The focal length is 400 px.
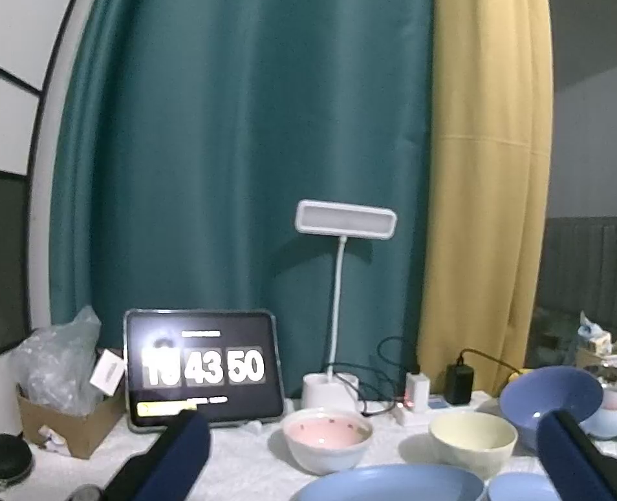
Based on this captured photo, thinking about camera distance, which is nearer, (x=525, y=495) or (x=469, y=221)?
(x=525, y=495)

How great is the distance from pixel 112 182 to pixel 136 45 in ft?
0.802

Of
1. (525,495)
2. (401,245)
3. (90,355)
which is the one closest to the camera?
(525,495)

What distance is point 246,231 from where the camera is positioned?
681 mm

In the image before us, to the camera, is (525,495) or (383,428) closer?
(525,495)

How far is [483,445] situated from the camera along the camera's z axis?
0.468m

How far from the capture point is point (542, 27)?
58.7 cm

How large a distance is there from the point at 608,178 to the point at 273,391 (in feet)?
4.258

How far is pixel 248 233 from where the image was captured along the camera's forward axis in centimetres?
68.2

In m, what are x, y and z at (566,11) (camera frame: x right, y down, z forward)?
(0.929, -0.987, 1.097)

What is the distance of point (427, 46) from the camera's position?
2.168 ft

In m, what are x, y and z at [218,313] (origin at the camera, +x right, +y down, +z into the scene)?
(-0.147, 0.098, 0.624)

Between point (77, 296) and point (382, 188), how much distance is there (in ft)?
1.862

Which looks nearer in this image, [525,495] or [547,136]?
[525,495]

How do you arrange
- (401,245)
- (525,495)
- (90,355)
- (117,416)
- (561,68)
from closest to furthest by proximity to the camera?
(525,495) → (90,355) → (117,416) → (401,245) → (561,68)

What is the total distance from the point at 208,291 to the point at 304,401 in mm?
247

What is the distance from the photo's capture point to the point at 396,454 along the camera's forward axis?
0.501 metres

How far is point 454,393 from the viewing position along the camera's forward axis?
61.0cm

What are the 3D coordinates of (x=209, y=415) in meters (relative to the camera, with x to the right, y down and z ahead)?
(-0.154, 0.238, 0.544)

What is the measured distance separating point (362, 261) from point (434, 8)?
51.7 centimetres

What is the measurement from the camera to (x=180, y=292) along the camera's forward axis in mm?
658

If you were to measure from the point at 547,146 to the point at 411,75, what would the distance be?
28.2 centimetres

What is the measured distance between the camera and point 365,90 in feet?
2.157
